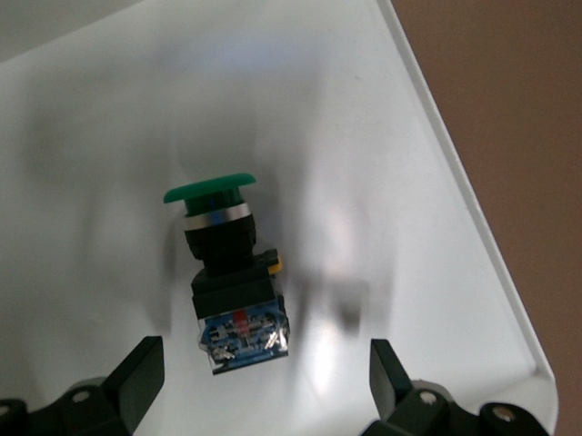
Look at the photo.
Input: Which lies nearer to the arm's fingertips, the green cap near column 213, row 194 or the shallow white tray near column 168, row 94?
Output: green cap
